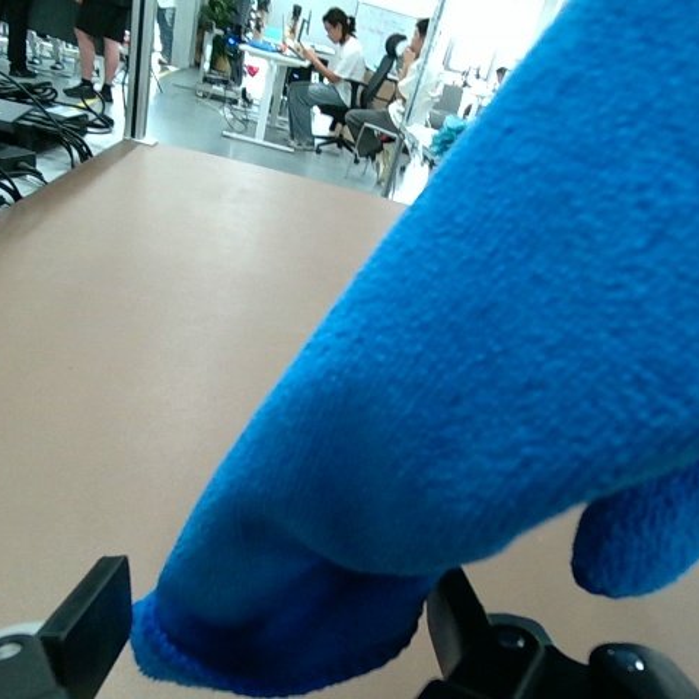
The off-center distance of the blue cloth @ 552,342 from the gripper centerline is 4 centimeters to the right.
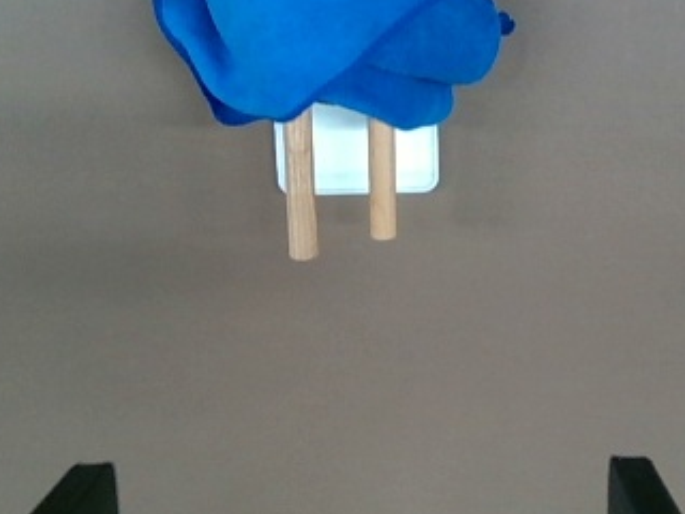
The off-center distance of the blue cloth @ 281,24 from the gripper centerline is 5 centimeters to the left.
